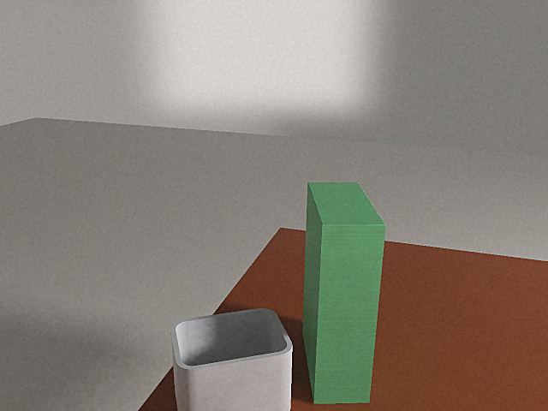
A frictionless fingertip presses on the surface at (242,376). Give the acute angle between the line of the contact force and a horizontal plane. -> About 0°.
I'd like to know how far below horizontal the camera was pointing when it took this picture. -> About 20°.
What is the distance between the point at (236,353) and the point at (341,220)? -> About 23 cm.
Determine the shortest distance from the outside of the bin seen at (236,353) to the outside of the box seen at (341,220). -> About 3 cm.
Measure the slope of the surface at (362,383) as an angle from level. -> About 90°.
